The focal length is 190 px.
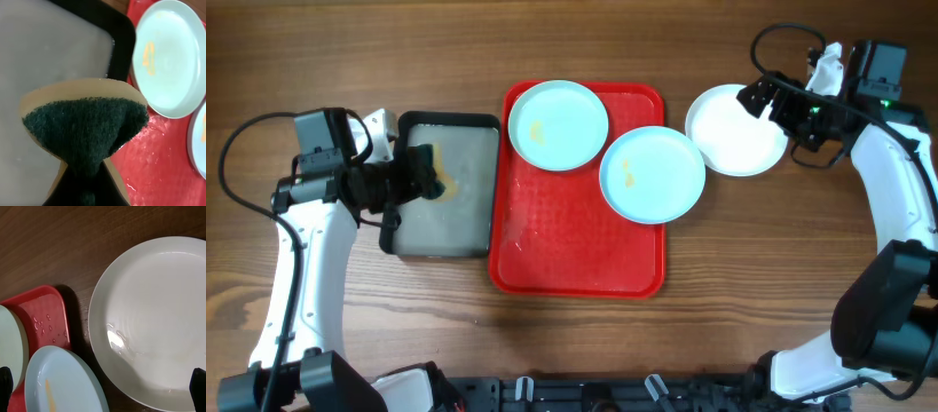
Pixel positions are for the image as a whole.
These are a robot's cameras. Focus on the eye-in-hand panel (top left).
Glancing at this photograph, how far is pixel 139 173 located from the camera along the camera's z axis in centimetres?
29.7

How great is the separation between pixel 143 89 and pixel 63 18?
0.511ft

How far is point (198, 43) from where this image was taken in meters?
0.353

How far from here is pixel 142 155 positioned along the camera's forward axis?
29.8 centimetres

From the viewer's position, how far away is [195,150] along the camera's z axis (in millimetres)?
364

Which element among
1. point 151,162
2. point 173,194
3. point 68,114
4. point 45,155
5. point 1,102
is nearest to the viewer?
point 68,114

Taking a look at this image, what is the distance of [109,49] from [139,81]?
2.77 inches

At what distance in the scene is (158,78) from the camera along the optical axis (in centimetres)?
31.2

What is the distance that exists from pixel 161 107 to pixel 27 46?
0.746ft

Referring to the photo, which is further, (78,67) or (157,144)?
(157,144)

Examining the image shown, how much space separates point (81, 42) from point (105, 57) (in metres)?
0.040

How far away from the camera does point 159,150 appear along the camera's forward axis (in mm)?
318

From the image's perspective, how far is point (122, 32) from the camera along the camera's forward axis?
242 mm

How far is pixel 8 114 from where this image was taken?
193 millimetres

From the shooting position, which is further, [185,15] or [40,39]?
[185,15]

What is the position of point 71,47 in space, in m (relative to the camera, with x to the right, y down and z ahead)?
(-0.039, -0.069, 0.229)

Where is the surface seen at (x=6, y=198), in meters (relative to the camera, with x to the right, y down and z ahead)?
(-0.106, 0.105, 0.195)

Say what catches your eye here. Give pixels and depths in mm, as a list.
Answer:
- sponge (84, 123): 70 mm
